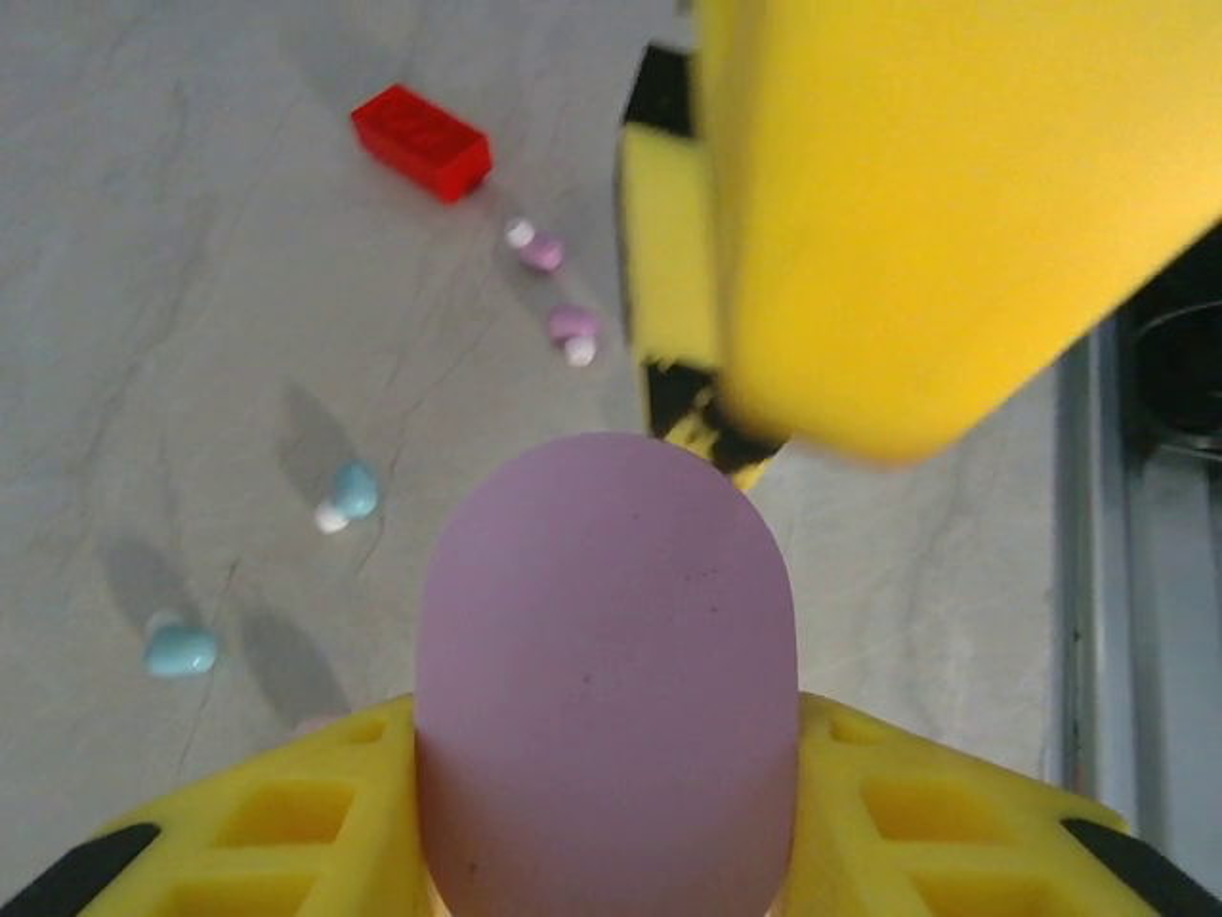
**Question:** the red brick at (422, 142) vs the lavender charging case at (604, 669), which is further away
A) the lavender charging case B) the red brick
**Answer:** B

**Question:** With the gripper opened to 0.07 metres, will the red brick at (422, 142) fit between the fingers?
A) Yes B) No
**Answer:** A

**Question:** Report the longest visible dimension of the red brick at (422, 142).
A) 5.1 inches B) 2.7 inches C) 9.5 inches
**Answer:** B

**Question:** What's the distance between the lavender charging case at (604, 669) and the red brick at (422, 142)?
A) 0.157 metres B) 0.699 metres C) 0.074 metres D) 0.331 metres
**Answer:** D

